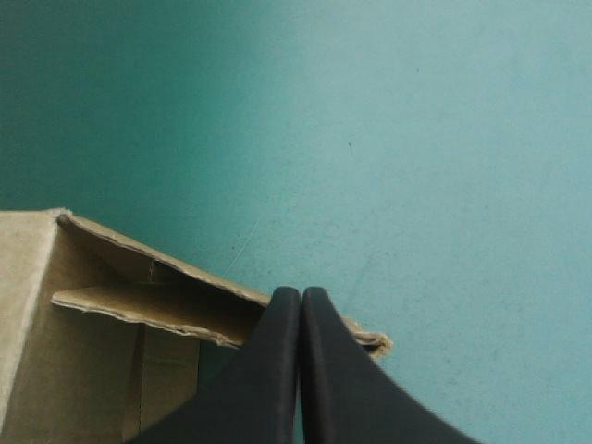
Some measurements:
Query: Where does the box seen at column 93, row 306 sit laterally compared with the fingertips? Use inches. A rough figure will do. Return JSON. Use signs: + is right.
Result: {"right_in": -2}
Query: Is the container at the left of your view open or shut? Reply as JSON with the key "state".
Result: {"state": "open"}
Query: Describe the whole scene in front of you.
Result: A brown cardboard box with its flaps sticking out sits at the lower left on a plain teal surface. The dark fingers of my gripper reach in from the bottom edge, and the rest of the surface is mostly empty, with a few faint marks and a darker shaded area at the upper left.
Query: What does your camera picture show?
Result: It shows part of a brown cardboard box with its flaps out on a blue-green surface, with my dark gripper fingers at the bottom.
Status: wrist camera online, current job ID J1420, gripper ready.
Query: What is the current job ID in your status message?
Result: J1420
